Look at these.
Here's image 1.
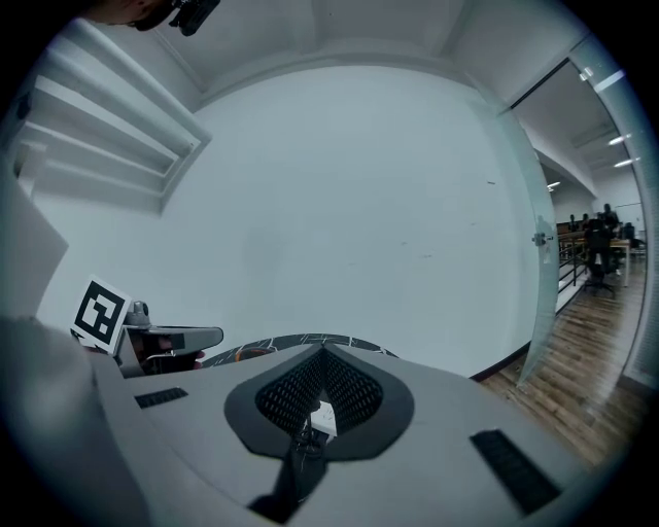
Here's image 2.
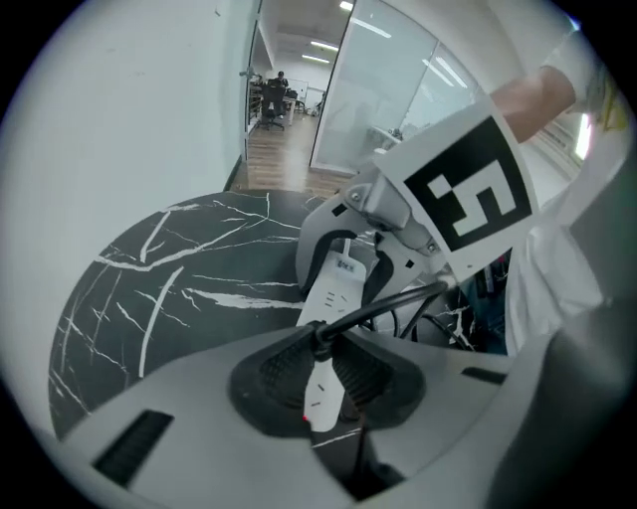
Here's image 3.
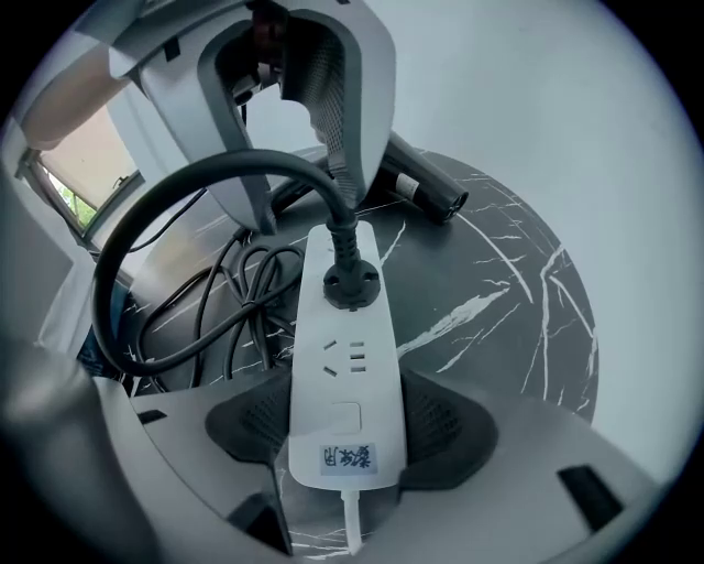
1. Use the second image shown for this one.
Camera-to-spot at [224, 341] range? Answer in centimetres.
13.3 centimetres from the camera.
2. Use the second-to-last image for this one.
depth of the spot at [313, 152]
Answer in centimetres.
It's roughly 175.9 centimetres from the lens.
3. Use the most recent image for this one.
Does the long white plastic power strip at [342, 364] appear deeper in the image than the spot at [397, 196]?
no
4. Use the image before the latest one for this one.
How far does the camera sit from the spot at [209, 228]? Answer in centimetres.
It's about 20.9 centimetres away.
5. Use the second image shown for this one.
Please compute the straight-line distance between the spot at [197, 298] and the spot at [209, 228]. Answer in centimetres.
Close to 11.8 centimetres.
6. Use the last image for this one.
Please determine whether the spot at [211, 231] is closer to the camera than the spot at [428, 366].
no
